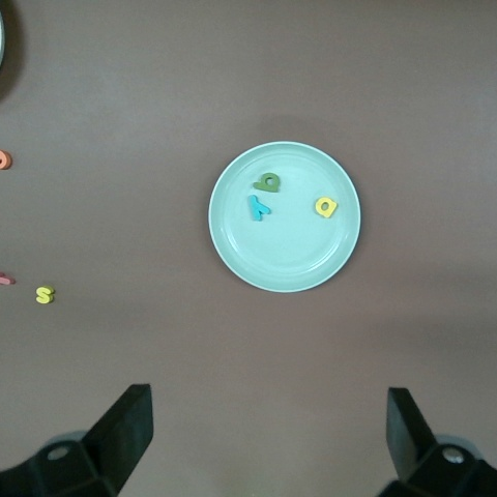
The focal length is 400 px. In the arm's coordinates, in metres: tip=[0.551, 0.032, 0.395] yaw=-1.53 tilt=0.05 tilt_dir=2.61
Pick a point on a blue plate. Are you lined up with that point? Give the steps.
Blue plate: at (291, 251)
Where the gripper would land: (297, 247)
Offset right in the picture ≈ -0.008 m
Offset up in the picture ≈ -0.005 m
Picture right, in the arm's axes = (cos(yaw), sin(yaw)) = (cos(-1.53), sin(-1.53)) = (0.041, -0.999)
Picture up, in the arm's axes = (-sin(yaw), cos(yaw)) = (0.999, 0.041)
Move = offset right * picture right + offset up * picture up = -0.008 * (0.041, -0.999) + (-0.005) * (0.999, 0.041) = (-0.005, 0.008) m
New position = tip + move = (0.551, 0.032) + (-0.005, 0.008) = (0.546, 0.040) m
Distance to move = sqrt((-0.005)^2 + 0.008^2) = 0.009 m
Lined up (within 0.02 m)? 0.009 < 0.02, so yes
